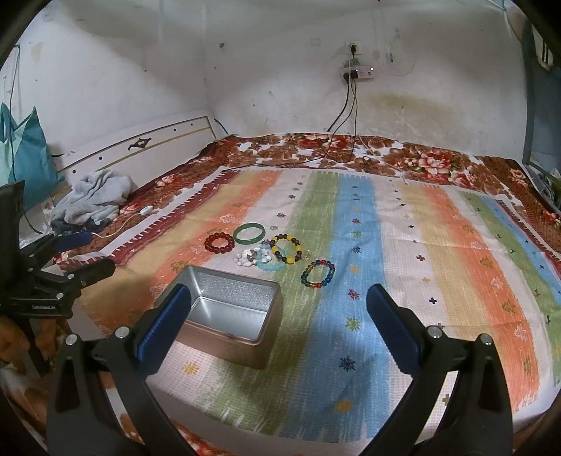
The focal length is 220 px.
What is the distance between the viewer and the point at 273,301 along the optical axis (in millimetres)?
235

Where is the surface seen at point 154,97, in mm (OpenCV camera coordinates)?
(-696, -716, 880)

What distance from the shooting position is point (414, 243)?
405 millimetres

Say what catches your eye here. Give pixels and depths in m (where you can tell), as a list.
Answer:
- open metal tin [230, 316]: 0.288 m
- grey towel [95, 198]
- floral bedspread [421, 158]: 0.830 m
- red bead bracelet [219, 242]
- green bangle [249, 232]

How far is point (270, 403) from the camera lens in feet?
0.59

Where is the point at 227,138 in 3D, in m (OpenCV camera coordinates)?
(-0.337, -0.559, 1.252)

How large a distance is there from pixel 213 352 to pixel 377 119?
1220 mm

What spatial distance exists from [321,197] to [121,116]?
1010 millimetres

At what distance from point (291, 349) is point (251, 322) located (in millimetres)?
69

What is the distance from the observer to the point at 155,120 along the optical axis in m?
0.92

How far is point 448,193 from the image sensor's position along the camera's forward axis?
0.63 meters

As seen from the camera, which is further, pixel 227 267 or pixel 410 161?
pixel 410 161

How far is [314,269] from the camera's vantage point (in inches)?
14.78

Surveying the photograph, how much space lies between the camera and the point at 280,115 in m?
1.18

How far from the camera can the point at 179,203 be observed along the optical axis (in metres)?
0.66

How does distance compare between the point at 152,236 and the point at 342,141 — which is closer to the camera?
the point at 152,236

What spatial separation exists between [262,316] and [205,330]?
0.345 feet

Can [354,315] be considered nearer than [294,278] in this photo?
Yes
